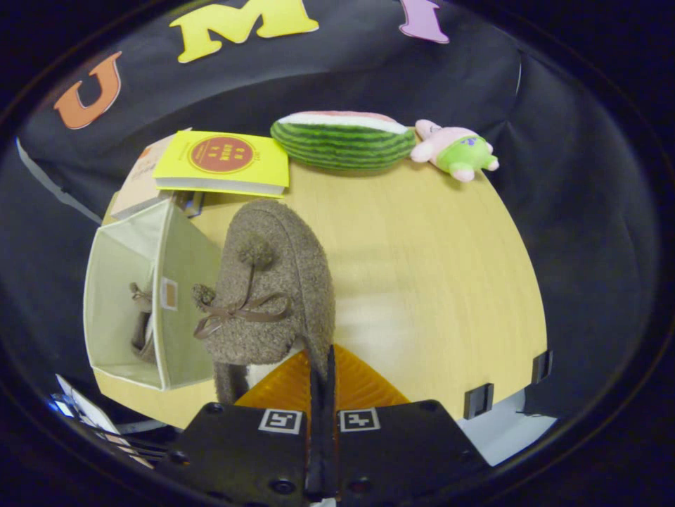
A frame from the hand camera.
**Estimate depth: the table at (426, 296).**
About 347 mm

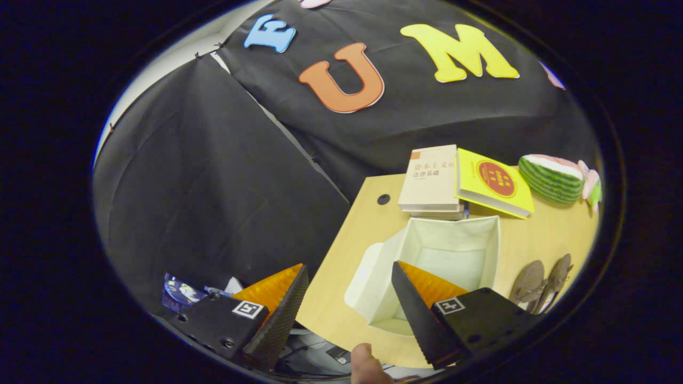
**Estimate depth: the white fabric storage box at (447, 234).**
About 321 mm

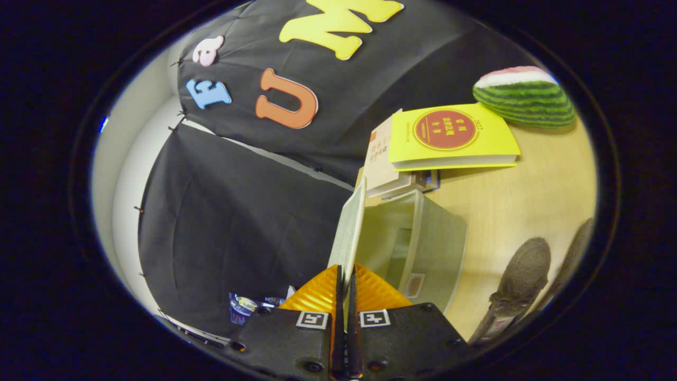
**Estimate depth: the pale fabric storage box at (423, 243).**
About 181 mm

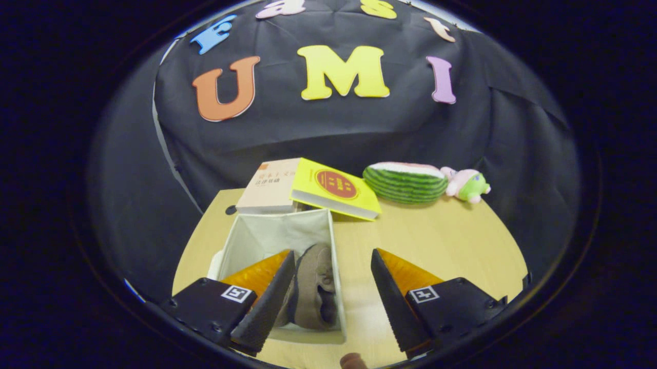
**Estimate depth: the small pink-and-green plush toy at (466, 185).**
About 449 mm

